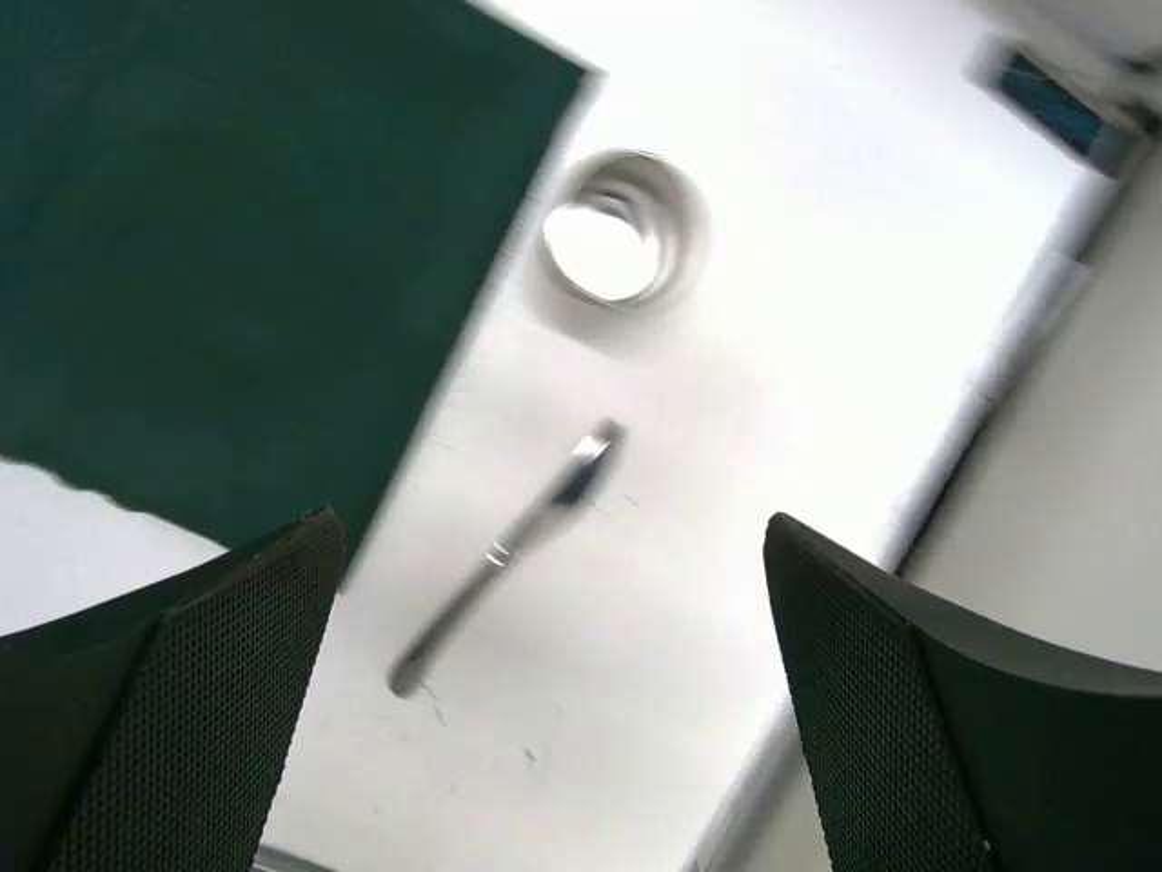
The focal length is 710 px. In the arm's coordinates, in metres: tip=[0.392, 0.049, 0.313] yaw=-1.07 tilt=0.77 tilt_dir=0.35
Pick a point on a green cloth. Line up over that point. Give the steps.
Green cloth: at (260, 195)
Where the gripper would land: (498, 411)
Gap right in the image ≈ -0.136 m
Gap up in the image ≈ 0.125 m
Image right, in the arm's axes = (cos(yaw), sin(yaw)) = (cos(-1.07), sin(-1.07)) = (0.480, -0.877)
Image up, in the arm's axes = (-sin(yaw), cos(yaw)) = (0.877, 0.480)
Move = gap right × image right + gap up × image up = -0.136 × (0.480, -0.877) + 0.125 × (0.877, 0.480) = (0.044, 0.179) m
Goal = tip + move = (0.392, 0.049) + (0.044, 0.179) = (0.436, 0.228) m
Length of the move = √(0.044² + 0.179²) = 0.184 m
Lined up before moving (within 0.02 m)? 0.184 ≥ 0.02, so no
